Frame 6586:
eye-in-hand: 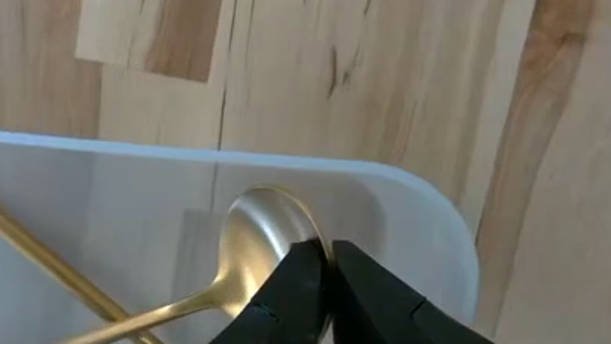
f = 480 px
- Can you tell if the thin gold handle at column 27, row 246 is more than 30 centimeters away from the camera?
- no
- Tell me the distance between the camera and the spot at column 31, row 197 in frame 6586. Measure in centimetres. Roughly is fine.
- roughly 16 centimeters
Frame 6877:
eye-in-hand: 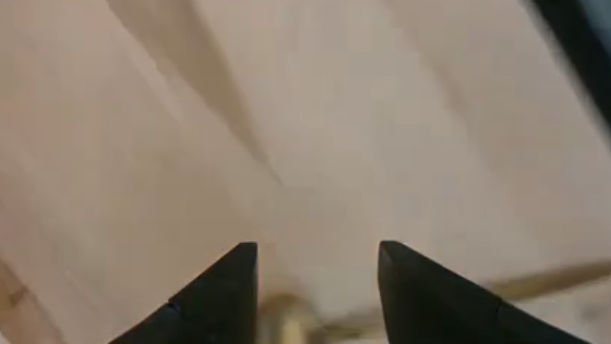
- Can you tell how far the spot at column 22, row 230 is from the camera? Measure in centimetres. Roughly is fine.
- roughly 16 centimeters
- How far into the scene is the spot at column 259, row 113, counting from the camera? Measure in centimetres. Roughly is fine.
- roughly 18 centimeters
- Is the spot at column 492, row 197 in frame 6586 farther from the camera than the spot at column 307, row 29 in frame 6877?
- no
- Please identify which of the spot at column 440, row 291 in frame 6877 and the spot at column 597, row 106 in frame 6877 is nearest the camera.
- the spot at column 440, row 291 in frame 6877
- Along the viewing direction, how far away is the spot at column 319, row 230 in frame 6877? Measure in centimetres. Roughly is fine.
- roughly 18 centimeters
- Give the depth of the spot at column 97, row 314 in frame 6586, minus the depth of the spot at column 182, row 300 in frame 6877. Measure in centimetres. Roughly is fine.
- 8 centimeters
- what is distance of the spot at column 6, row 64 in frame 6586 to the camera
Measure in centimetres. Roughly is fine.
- roughly 15 centimeters
